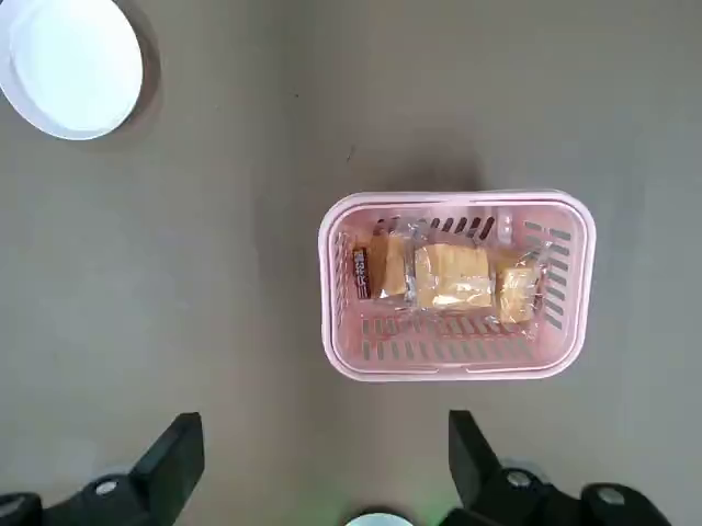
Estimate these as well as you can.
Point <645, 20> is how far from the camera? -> 19.7 in.
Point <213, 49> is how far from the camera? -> 20.6 in.
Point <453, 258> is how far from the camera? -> 18.3 in.
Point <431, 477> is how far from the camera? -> 25.7 in.
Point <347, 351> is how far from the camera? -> 17.9 in.
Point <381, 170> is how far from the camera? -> 21.7 in.
